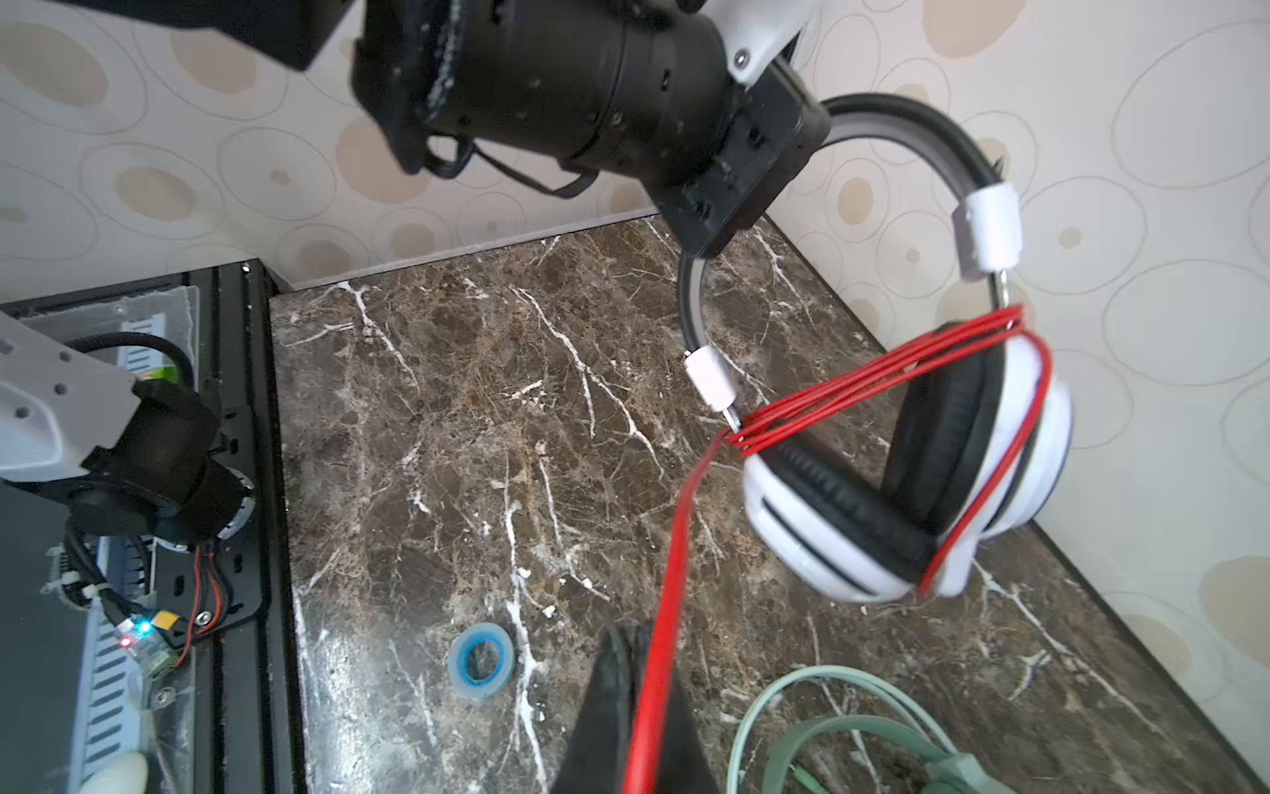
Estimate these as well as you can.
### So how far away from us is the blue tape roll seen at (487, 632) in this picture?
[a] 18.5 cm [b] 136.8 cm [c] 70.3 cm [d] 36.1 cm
[d]

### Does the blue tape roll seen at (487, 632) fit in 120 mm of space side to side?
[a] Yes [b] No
[a]

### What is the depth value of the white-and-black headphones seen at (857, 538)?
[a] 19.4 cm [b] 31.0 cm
[a]

